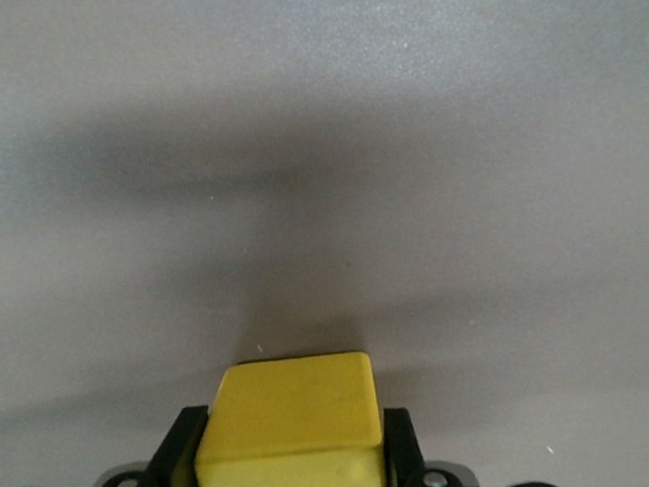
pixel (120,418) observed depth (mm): 185
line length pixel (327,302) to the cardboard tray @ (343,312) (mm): No cardboard tray visible
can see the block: Yes
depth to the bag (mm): Can't see any bag
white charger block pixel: Not in the image
